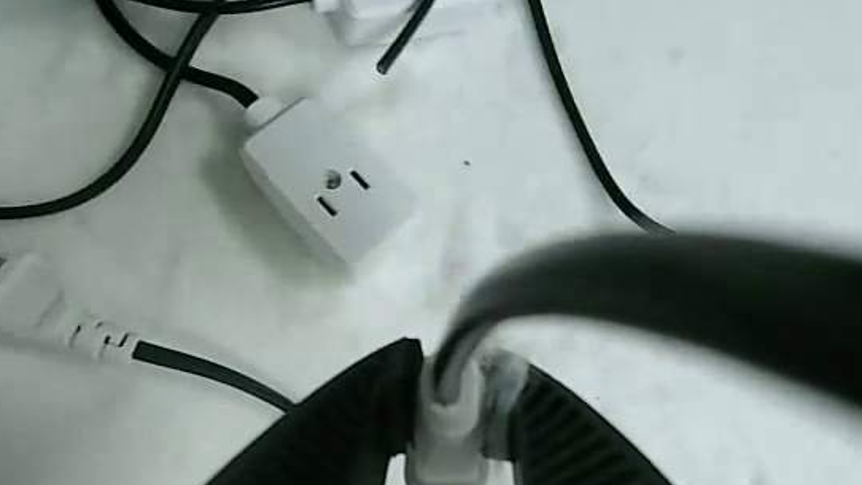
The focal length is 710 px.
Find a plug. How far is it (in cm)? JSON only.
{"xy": [336, 194], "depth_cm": 19.6}
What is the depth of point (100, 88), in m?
0.204
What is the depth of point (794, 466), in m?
0.240
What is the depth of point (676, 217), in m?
0.245
